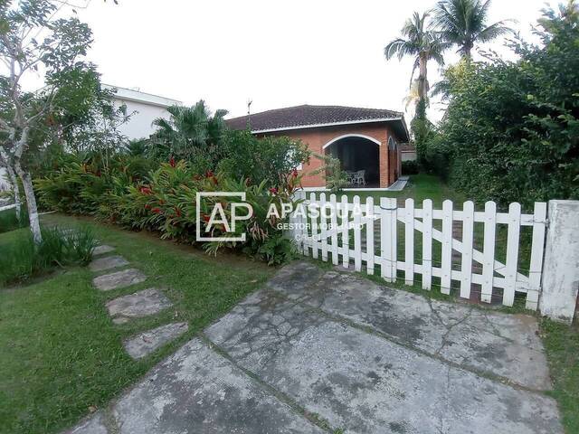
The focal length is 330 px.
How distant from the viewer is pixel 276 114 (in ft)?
61.9

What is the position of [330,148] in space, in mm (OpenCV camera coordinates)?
(2073, -3440, 16375)

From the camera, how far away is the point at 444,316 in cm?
296

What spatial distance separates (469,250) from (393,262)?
0.80m

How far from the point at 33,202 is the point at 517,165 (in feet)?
20.8

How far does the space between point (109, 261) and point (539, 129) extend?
19.2 ft

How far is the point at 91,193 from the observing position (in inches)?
322

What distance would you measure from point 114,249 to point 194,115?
25.5 feet

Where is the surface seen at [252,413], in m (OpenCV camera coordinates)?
(-0.23, 1.21, 2.00)

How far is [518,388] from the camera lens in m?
2.07

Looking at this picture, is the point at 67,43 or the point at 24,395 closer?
the point at 24,395

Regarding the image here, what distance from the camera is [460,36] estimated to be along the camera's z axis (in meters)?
21.6

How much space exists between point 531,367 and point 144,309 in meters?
3.42

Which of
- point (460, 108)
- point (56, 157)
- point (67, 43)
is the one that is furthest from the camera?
point (56, 157)

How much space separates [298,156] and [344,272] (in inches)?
109

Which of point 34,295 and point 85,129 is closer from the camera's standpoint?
point 34,295

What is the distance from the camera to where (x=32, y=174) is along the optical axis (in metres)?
9.73

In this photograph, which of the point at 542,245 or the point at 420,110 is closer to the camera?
the point at 542,245

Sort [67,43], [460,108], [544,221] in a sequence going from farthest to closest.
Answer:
[460,108] > [67,43] > [544,221]

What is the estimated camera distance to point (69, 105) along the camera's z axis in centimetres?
478

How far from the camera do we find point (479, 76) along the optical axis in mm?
4168

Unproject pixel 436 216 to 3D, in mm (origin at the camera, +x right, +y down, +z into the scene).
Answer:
(1526, -5, 3375)

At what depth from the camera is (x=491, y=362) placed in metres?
2.32
